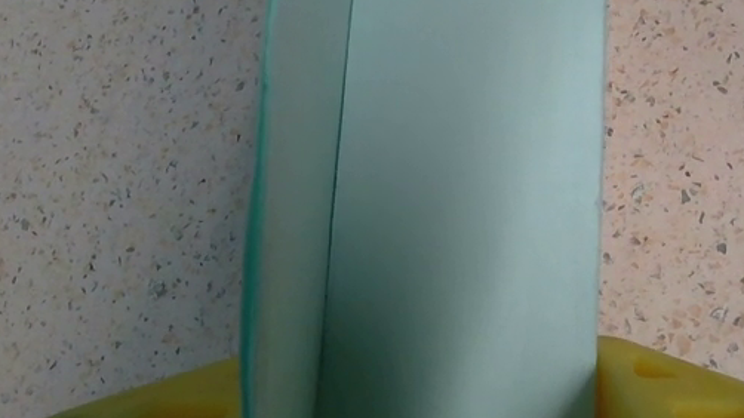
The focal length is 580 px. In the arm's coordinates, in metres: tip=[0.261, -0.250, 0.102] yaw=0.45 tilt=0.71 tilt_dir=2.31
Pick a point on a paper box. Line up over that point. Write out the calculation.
Paper box: at (458, 100)
Going straight down, the gripper lands at: (450, 369)
Error right in the picture: about 0.006 m
Error up in the picture: about 0.039 m
Picture right, in the arm's axes = (cos(yaw), sin(yaw)) = (cos(0.45), sin(0.45)) = (0.900, 0.435)
Picture up, in the arm's axes = (-sin(yaw), cos(yaw)) = (-0.435, 0.900)
Move = error right * picture right + error up * picture up = 0.006 * (0.900, 0.435) + 0.039 * (-0.435, 0.900) = (-0.012, 0.038) m
New position = tip + move = (0.261, -0.250) + (-0.012, 0.038) = (0.249, -0.212) m
Length of the move = sqrt((-0.012)^2 + 0.038^2) = 0.040 m
Lined up to begin with (within 0.02 m)? 0.040 >= 0.02, so no
